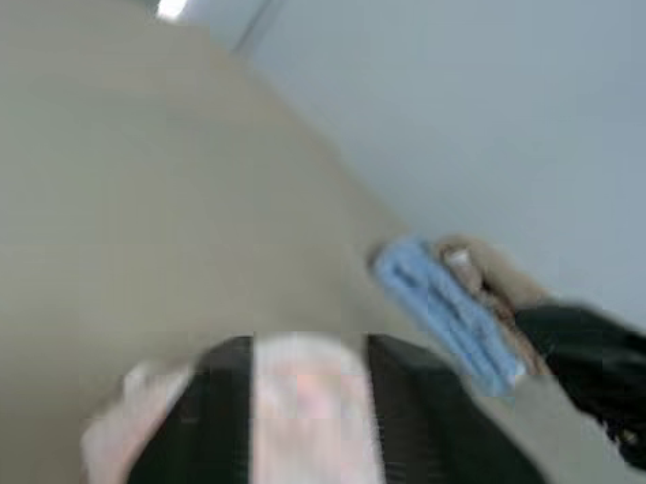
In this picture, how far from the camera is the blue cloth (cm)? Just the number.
48.5
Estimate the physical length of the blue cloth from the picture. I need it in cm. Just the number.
16.4
